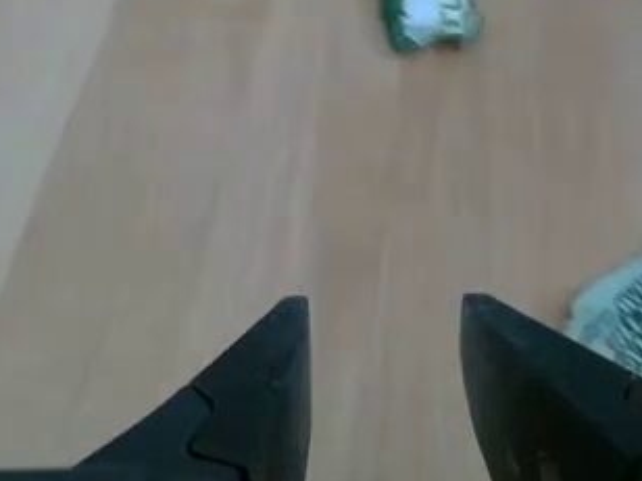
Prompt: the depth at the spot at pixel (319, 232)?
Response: approximately 18.7 cm

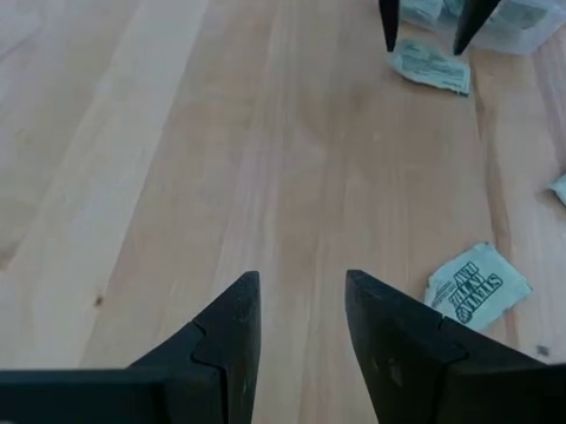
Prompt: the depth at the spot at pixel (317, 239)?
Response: approximately 19.2 cm

